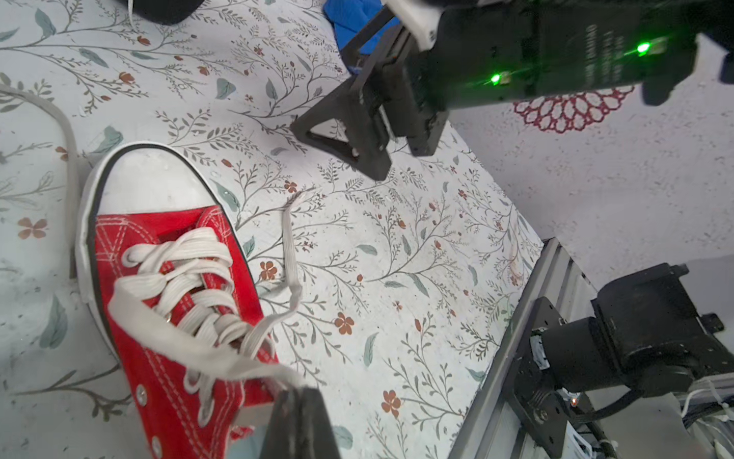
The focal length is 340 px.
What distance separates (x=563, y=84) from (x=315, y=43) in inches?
14.00

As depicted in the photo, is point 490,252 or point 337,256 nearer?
point 337,256

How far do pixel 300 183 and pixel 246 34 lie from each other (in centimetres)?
19.1

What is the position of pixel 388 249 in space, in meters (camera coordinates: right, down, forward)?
(0.017, 0.018, 0.350)

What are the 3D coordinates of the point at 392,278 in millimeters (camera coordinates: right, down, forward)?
(20, 43, 334)

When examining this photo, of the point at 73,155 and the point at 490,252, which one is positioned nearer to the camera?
the point at 73,155

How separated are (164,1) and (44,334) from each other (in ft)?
0.844

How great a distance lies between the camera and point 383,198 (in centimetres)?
38.9

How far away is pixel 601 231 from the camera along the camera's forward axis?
26.45 inches

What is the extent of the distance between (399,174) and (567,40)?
0.261m

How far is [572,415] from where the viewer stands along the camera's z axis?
0.405 meters

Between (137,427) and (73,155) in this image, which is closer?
(137,427)

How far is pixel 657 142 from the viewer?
1.969 feet

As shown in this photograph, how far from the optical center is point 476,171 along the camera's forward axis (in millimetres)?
601

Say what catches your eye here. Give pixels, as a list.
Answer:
- loose lace (180, 329)

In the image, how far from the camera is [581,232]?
688 mm

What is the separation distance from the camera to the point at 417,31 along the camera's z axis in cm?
19.5

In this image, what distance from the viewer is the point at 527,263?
56.0 cm
